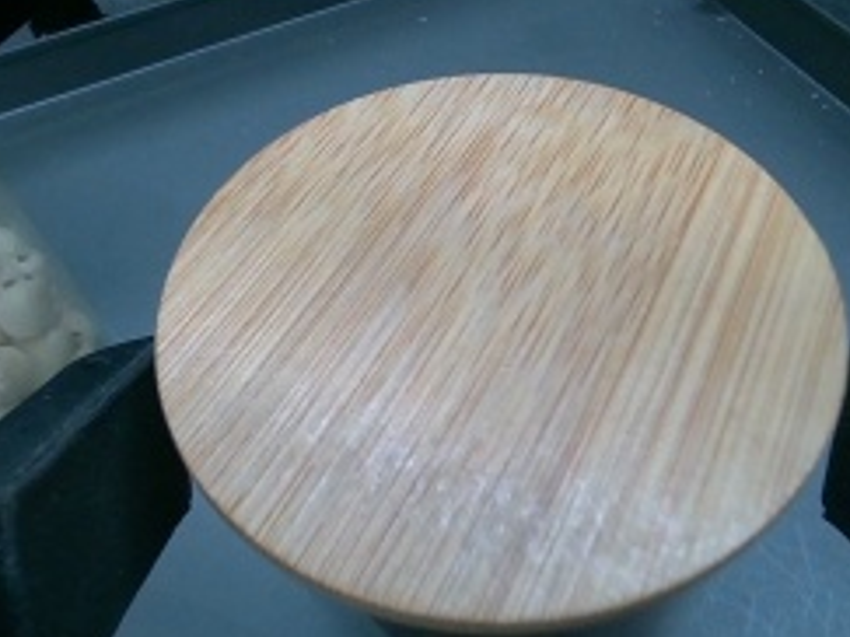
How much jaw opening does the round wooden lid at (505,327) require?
About 2.5 inches across.
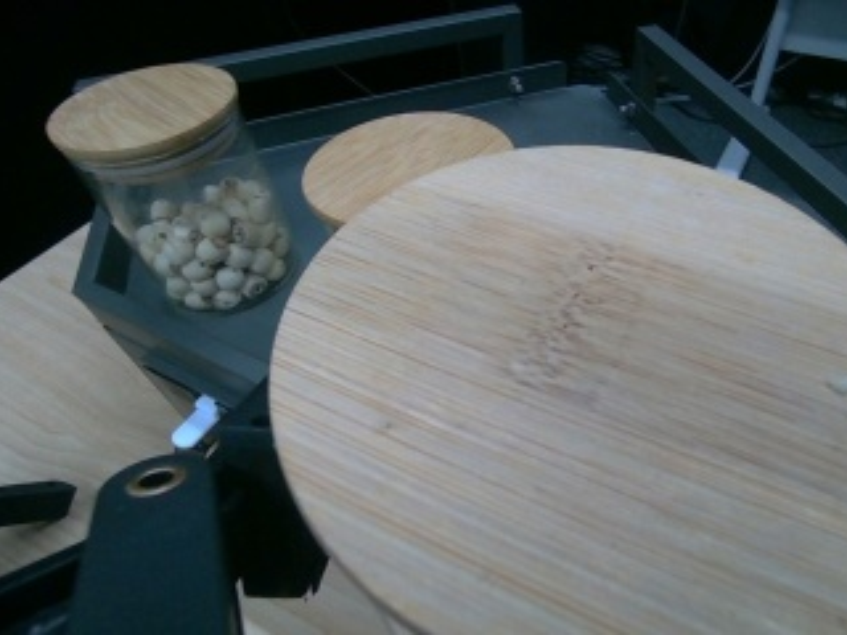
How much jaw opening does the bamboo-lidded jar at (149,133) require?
About 2.6 inches across.
